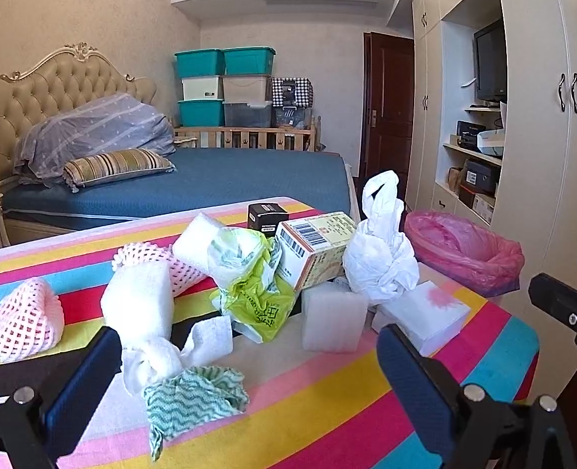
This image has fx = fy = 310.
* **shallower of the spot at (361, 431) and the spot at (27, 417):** the spot at (27, 417)
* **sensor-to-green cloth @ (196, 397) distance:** 17.9 centimetres
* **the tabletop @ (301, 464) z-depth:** 16.7 centimetres
